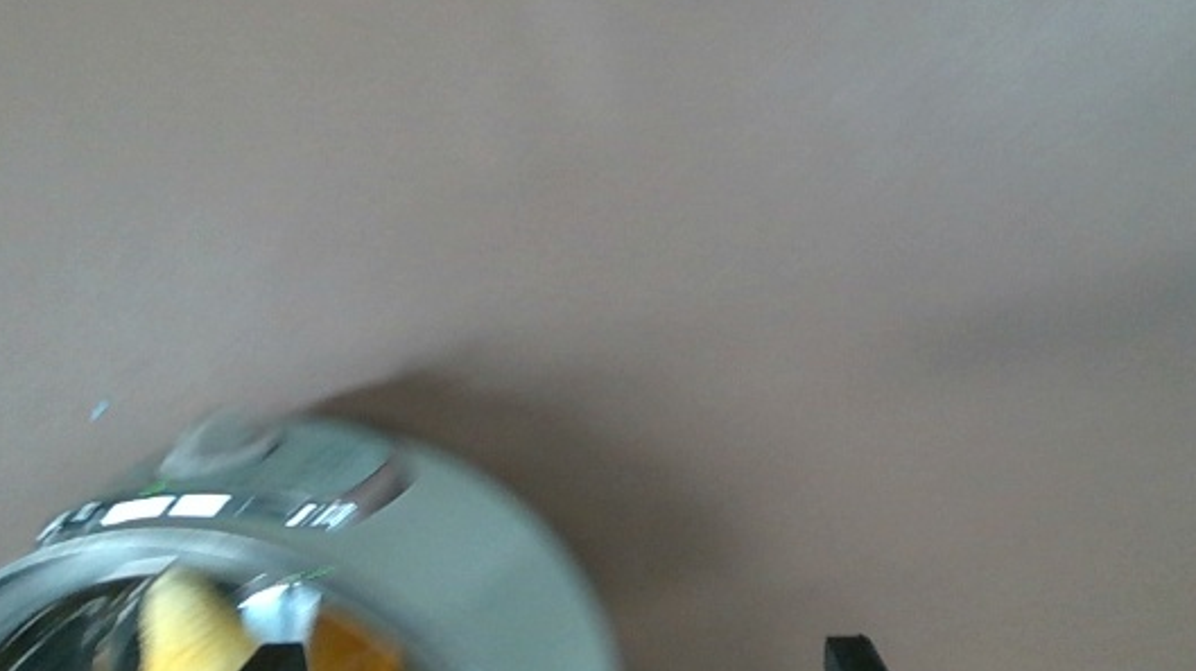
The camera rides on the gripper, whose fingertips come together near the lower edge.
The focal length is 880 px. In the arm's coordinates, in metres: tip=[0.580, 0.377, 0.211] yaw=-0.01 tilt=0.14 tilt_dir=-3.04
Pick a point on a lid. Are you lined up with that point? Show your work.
Lid: pixel (73, 663)
Going straight down, the gripper lands at: (668, 407)
Gap right in the picture ≈ -0.193 m
Gap up in the picture ≈ -0.067 m
Picture right, in the arm's axes = (cos(yaw), sin(yaw)) = (cos(-0.01), sin(-0.01)) = (1.000, -0.010)
Picture up, in the arm's axes = (-sin(yaw), cos(yaw)) = (0.010, 1.000)
Move = gap right × picture right + gap up × picture up = -0.193 × (1.000, -0.010) + (-0.067) × (0.010, 1.000) = (-0.194, -0.065) m
Target = tip + move = (0.580, 0.377) + (-0.194, -0.065) = (0.386, 0.312) m
Length of the move = √((-0.194)² + (-0.065)²) = 0.205 m
Lined up (within 0.02 m)? 0.205 ≥ 0.02, so no
